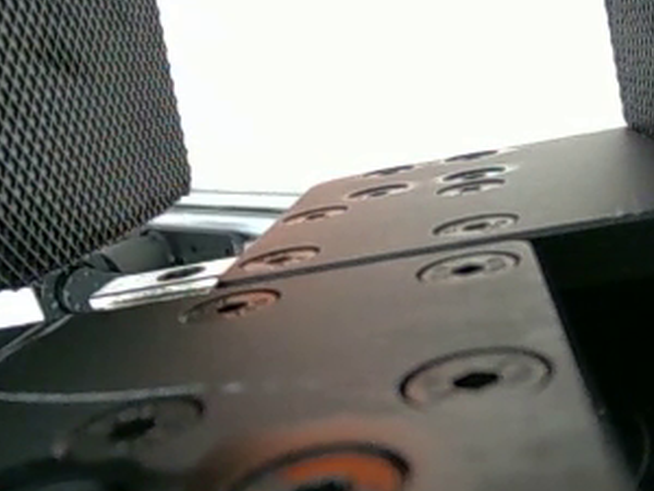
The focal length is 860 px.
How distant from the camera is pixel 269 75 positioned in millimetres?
773

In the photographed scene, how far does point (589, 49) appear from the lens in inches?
28.03

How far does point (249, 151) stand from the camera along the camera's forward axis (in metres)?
0.837

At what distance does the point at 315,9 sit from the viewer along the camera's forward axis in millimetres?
721

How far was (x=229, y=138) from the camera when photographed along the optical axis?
827 mm

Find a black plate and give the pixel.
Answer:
(380, 459)

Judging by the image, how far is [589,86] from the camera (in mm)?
736
